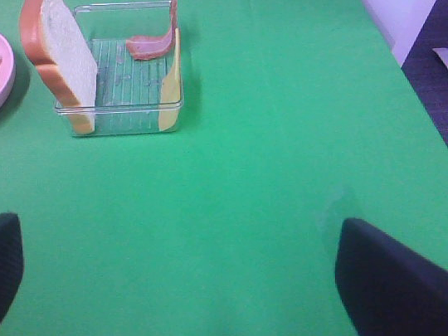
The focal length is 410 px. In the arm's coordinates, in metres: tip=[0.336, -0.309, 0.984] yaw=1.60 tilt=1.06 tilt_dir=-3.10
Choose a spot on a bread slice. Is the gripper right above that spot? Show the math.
Bread slice: pixel (52, 40)
Going straight down, the gripper lands: below the image
Gap right in the image ~ -0.119 m
Gap up in the image ~ 0.268 m
Image right, in the arm's axes = (cos(yaw), sin(yaw)) = (cos(1.60), sin(1.60)) = (-0.029, 1.000)
Image up, in the arm's axes = (-sin(yaw), cos(yaw)) = (-1.000, -0.029)
Move = gap right * image right + gap up * image up = -0.119 * (-0.029, 1.000) + 0.268 * (-1.000, -0.029) = (-0.265, -0.127) m
Goal = tip + move = (0.336, -0.309) + (-0.265, -0.127) = (0.071, -0.436) m
Distance to move = sqrt((-0.265)**2 + (-0.127)**2) = 0.294 m
Lined up (within 0.02 m)? 0.294 >= 0.02, so no
